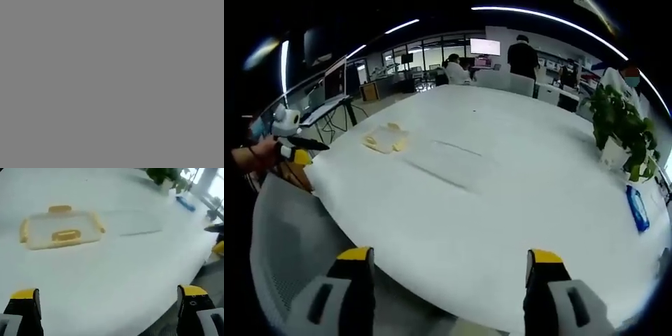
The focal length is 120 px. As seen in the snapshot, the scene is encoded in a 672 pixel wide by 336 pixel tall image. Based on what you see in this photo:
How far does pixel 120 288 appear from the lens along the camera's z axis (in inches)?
8.81

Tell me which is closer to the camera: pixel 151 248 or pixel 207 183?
pixel 151 248

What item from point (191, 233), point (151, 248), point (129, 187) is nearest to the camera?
point (151, 248)

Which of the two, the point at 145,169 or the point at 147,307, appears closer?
the point at 147,307

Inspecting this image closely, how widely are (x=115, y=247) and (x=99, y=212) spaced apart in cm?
13.9

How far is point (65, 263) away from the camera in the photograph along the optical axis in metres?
0.22

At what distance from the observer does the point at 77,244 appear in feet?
0.84

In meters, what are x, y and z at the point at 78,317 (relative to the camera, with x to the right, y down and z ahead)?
(-0.052, 0.107, 0.168)

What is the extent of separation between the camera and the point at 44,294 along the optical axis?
17.1 cm

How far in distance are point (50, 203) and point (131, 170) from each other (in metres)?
1.06

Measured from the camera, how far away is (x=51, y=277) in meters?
0.19

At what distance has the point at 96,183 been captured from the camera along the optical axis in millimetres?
512

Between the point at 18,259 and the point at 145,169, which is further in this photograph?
the point at 145,169

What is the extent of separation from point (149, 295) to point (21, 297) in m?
0.22

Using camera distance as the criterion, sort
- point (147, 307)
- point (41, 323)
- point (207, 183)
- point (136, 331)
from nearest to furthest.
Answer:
1. point (41, 323)
2. point (136, 331)
3. point (147, 307)
4. point (207, 183)

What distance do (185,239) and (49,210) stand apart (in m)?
0.49

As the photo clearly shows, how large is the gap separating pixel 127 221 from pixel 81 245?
177 millimetres

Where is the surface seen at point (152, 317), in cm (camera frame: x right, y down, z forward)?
(7.6, 12.9, 19.9)

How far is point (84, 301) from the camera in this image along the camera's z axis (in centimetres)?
18.9

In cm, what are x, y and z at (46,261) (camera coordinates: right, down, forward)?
(-12.5, 2.2, 20.9)

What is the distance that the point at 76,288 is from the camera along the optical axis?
0.650ft

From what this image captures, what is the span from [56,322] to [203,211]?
140.1 cm

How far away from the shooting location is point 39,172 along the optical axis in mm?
449
